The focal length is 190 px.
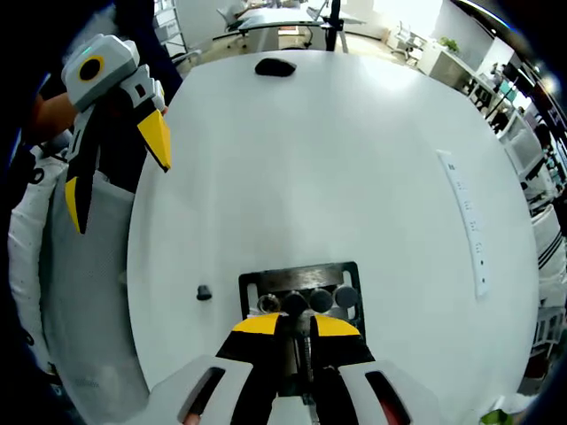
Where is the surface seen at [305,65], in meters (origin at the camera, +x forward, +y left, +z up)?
(0.355, -0.035, 0.420)

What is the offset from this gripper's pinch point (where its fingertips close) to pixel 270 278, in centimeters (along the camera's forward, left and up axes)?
(4.1, 2.3, 1.4)

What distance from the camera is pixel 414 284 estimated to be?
0.208 m

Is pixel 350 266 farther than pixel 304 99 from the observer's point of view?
No

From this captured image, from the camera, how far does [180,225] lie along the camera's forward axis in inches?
8.90

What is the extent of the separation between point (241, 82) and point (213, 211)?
320 mm

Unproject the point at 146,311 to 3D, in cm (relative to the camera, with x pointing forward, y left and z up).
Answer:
(18.8, 20.7, -12.1)

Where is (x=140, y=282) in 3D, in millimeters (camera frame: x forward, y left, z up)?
(200, 221, -82)

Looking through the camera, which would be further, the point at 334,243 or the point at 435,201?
the point at 435,201

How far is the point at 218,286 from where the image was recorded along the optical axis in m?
0.205

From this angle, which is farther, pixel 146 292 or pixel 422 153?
pixel 422 153

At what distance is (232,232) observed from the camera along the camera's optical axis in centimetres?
22.5

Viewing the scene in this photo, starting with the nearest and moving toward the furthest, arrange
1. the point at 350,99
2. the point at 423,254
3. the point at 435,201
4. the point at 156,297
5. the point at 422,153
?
the point at 156,297 → the point at 423,254 → the point at 435,201 → the point at 422,153 → the point at 350,99

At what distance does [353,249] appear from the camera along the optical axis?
0.221 metres

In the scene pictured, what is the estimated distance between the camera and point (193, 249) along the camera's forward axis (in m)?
0.217

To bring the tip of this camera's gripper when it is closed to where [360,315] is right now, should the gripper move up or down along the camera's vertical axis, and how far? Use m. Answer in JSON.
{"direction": "down", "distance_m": 0.042}

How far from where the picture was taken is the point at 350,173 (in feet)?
0.828

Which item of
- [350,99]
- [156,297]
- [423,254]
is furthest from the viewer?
[350,99]

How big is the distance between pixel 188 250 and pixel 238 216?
0.081 meters

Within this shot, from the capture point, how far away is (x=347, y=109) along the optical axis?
29.7 centimetres

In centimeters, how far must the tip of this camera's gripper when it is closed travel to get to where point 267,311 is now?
3.8

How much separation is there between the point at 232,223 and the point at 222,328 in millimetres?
131

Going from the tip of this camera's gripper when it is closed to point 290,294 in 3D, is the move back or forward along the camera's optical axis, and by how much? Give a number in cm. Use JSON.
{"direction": "forward", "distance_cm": 2.7}

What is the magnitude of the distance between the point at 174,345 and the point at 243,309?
12.1 cm

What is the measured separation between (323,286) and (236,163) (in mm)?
203

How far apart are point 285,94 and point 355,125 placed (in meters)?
0.152

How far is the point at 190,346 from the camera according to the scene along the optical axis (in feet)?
0.588
